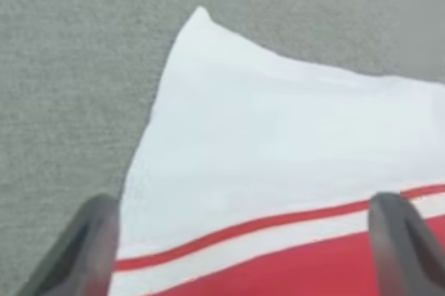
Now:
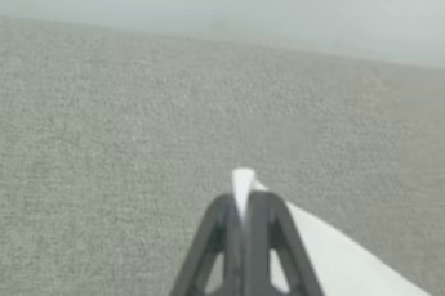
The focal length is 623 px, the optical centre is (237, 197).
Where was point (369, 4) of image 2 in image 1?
out of view
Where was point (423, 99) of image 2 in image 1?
out of view
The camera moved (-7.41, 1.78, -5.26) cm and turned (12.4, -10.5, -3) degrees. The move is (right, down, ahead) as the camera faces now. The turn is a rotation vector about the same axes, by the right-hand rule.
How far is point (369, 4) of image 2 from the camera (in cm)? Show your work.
Same point in image 1: out of view, so can't triangulate
Estimated depth ≈ 48.9 cm
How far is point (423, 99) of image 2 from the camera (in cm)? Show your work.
Same point in image 1: out of view, so can't triangulate
Estimated depth ≈ 33.0 cm
